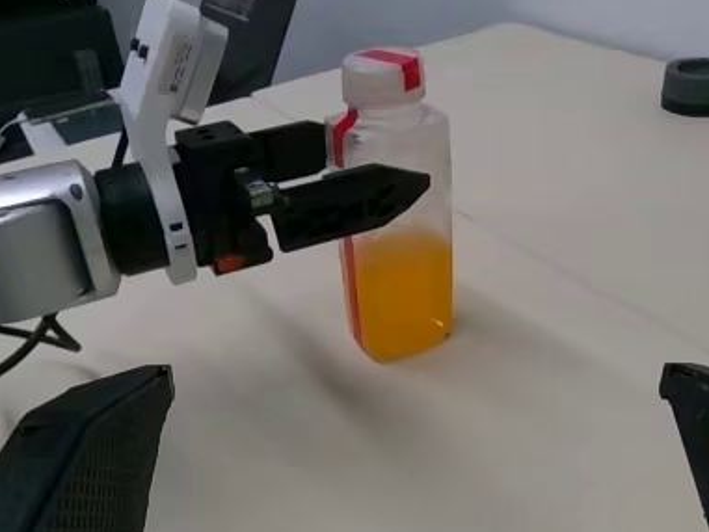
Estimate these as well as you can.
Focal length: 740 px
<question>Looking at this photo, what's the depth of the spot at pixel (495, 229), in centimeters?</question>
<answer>51.0 cm</answer>
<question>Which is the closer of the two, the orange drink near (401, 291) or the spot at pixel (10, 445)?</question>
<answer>The spot at pixel (10, 445)</answer>
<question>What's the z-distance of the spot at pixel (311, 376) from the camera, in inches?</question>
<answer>15.5 in</answer>
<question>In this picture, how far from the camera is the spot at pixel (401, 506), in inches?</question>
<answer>12.4 in</answer>
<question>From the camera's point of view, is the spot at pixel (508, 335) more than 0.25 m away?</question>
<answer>Yes</answer>
